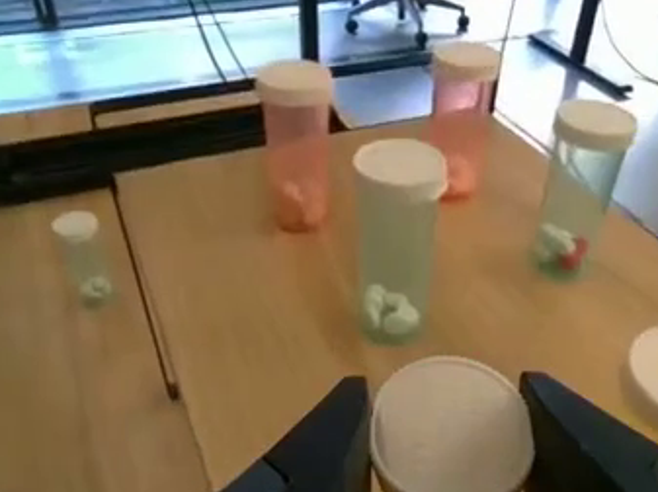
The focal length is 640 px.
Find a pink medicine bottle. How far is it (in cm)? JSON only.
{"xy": [293, 81], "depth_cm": 22.2}
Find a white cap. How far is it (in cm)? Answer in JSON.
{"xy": [450, 420], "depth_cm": 9.3}
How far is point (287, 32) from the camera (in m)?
3.32
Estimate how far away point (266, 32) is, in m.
3.31
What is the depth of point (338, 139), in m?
0.32
